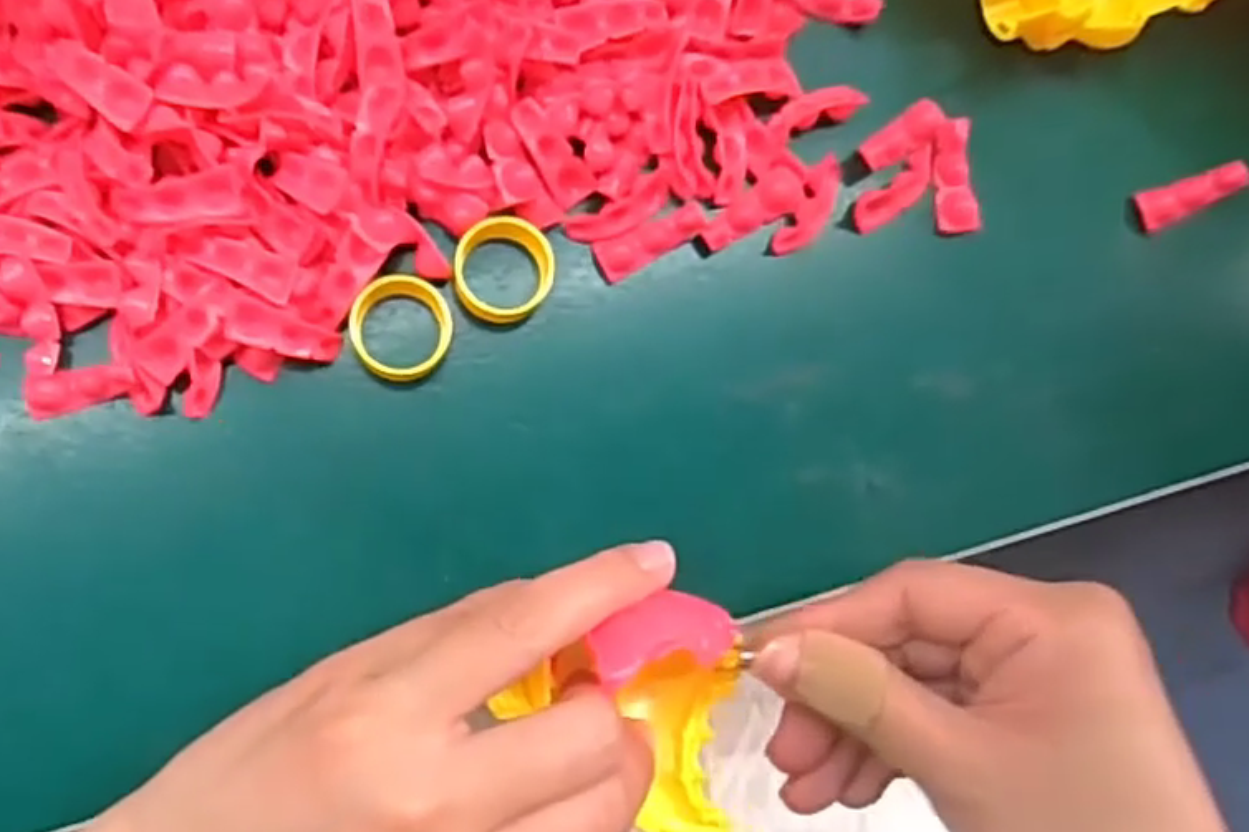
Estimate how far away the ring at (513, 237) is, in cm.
26.9
